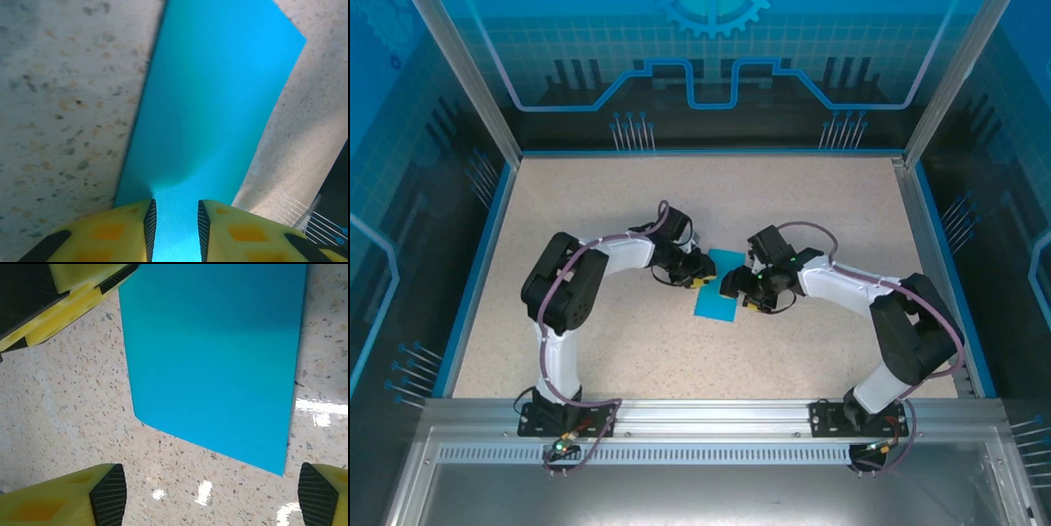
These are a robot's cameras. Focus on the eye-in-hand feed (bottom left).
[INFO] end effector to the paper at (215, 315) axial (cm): 5.8
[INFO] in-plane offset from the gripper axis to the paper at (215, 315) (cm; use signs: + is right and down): (0.1, -3.3)
